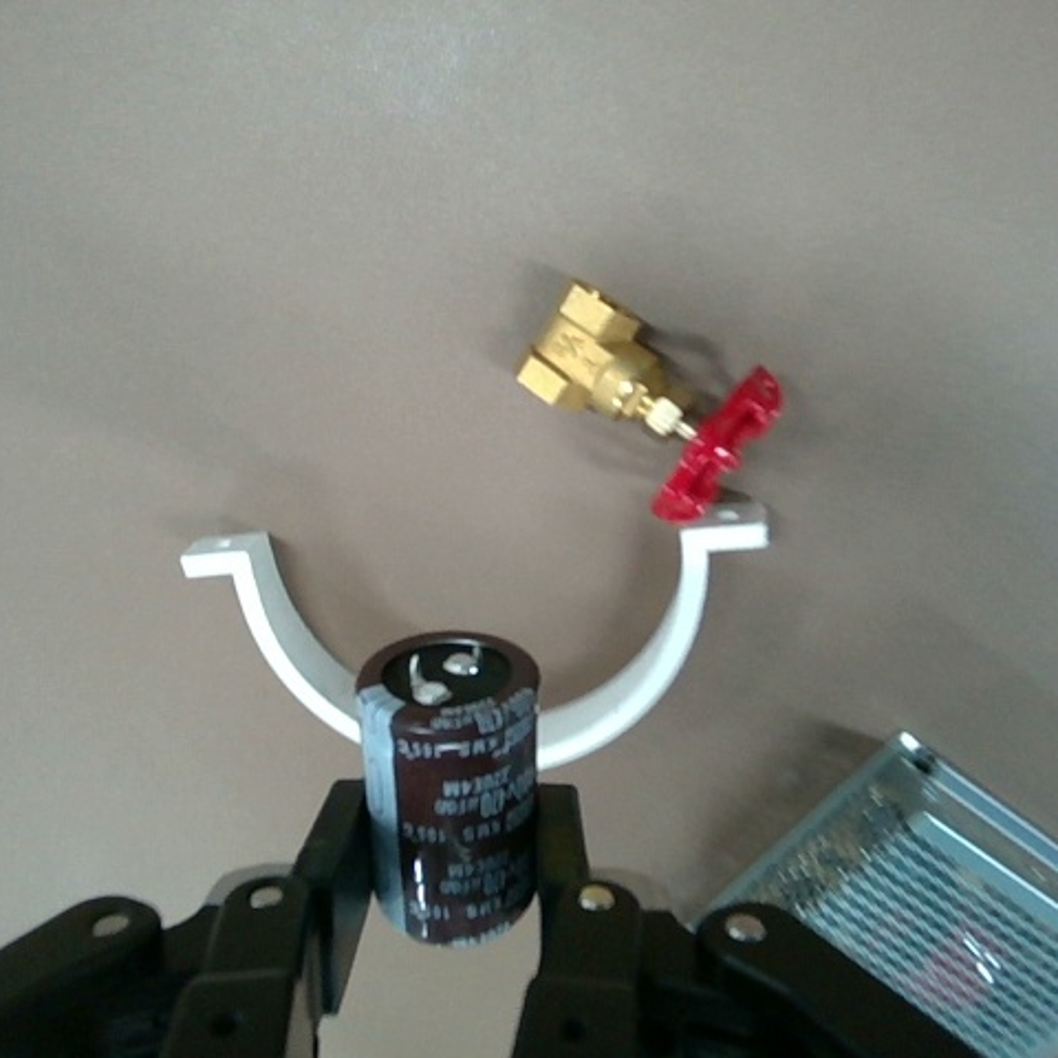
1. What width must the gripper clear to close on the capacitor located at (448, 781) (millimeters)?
28 millimeters.
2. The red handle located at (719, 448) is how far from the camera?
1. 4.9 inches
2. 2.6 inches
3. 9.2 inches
3
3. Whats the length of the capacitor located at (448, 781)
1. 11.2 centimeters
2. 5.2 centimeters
2
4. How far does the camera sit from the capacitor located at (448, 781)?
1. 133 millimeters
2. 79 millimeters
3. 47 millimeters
1
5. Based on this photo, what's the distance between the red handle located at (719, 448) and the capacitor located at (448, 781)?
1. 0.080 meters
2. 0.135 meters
2
